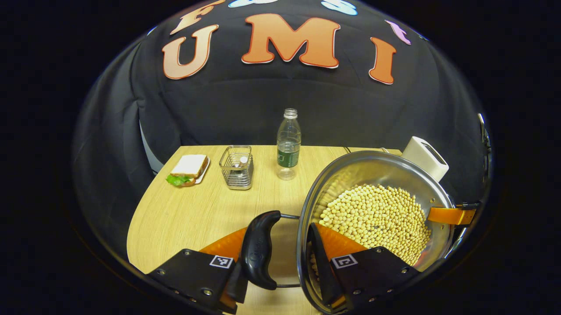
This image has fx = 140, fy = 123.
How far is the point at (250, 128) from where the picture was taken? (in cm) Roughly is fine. It's about 53 cm away.
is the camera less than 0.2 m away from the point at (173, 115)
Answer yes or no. No.
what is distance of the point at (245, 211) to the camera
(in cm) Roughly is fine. 23 cm or so.
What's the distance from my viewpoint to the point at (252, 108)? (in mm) Estimated at 475 mm.
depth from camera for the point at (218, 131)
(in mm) 532 mm.
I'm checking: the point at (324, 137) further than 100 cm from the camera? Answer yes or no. No.
